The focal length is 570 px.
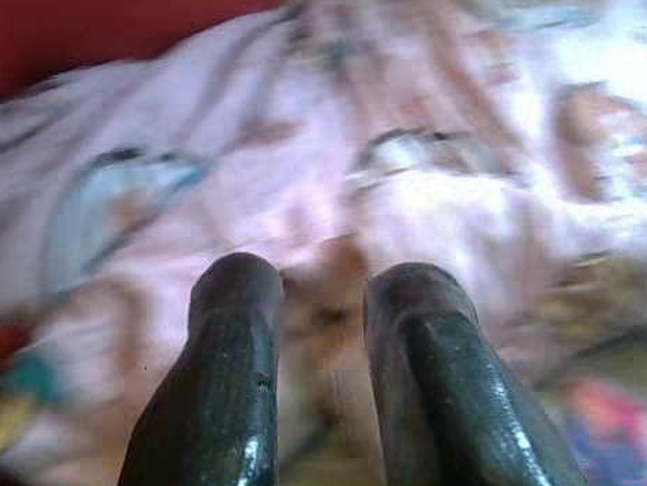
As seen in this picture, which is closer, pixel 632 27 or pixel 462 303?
pixel 462 303

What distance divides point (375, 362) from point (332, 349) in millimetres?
259

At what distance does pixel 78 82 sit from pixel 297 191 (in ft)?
0.705

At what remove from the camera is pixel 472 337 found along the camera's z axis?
0.071 meters

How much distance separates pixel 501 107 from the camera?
659 millimetres

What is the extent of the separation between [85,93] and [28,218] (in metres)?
0.143

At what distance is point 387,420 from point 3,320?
0.355m

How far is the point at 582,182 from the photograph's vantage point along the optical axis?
23.06 inches

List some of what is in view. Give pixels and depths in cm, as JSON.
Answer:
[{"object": "pink blanket", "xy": [293, 162], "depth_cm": 51.3}]

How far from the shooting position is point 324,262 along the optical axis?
1.218 feet

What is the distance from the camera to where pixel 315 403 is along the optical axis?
347 mm

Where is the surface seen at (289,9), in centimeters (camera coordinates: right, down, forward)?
(-4.8, -31.7, 75.9)

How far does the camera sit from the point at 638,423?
414mm

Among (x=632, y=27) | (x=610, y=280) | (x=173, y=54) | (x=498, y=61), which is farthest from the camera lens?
(x=632, y=27)

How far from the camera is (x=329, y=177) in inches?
20.55

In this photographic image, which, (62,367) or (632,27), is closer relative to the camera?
(62,367)

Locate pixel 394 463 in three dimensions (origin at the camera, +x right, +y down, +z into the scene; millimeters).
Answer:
(10, 30, 76)

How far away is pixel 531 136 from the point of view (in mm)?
632
